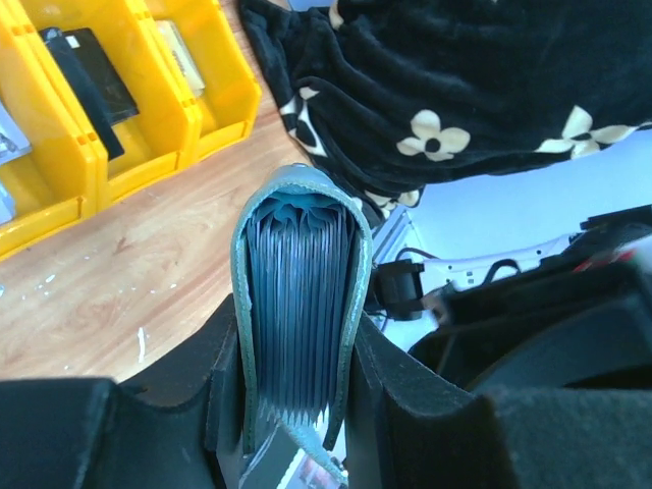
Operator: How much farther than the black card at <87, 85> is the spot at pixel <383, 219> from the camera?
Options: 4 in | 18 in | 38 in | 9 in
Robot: 18 in
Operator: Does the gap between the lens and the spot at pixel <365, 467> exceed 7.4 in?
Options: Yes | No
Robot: No
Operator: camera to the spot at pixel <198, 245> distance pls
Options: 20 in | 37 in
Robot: 20 in
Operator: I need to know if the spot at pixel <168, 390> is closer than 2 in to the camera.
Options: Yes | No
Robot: No
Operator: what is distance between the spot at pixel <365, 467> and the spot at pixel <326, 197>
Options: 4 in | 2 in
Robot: 2 in
